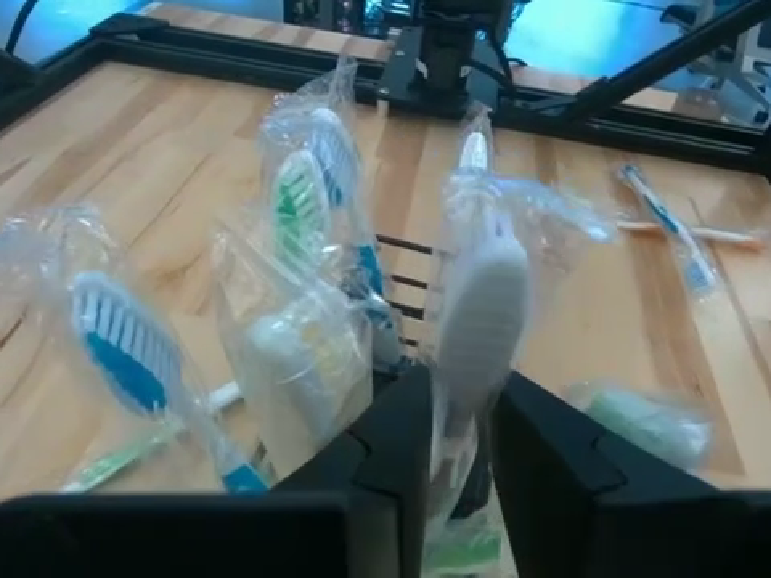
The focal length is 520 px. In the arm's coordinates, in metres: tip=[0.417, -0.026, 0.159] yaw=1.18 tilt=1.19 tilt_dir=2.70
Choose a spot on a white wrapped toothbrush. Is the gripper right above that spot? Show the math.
White wrapped toothbrush: pixel (476, 305)
Going straight down, the gripper lands at: (462, 384)
Offset right in the picture ≈ -0.004 m
Offset up in the picture ≈ -0.008 m (as if seen from straight overhead; perspective puts the point's pixel above the landing spot)
Picture right, in the arm's axes = (cos(yaw), sin(yaw)) = (cos(1.18), sin(1.18)) = (0.381, 0.925)
Picture up, in the arm's axes = (-sin(yaw), cos(yaw)) = (-0.925, 0.381)
Move = offset right * picture right + offset up * picture up = -0.004 * (0.381, 0.925) + (-0.008) * (-0.925, 0.381) = (0.006, -0.007) m
New position = tip + move = (0.417, -0.026) + (0.006, -0.007) = (0.423, -0.033) m
Length of the move = sqrt(0.006^2 + (-0.007)^2) = 0.009 m
Lined up (within 0.02 m)? 0.009 < 0.02, so yes
